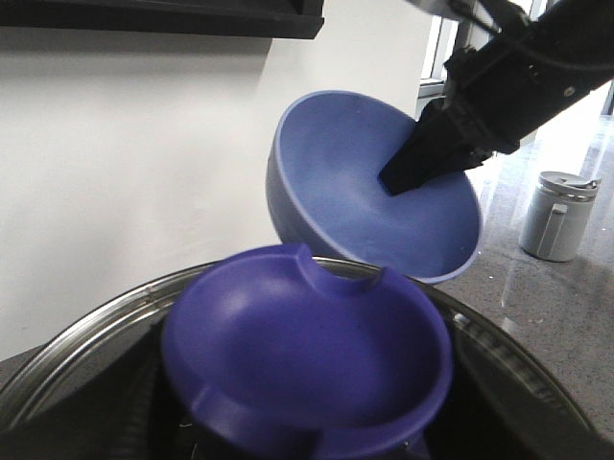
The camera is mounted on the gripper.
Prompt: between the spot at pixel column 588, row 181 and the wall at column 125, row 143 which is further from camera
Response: the spot at pixel column 588, row 181

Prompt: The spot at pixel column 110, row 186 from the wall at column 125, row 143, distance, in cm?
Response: 4.4 cm

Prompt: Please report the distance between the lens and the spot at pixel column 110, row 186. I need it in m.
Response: 0.453 m

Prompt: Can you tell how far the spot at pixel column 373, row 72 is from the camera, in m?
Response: 0.703 m

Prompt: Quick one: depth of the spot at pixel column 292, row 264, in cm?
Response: 11.7 cm

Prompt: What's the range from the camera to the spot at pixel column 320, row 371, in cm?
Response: 10.1 cm

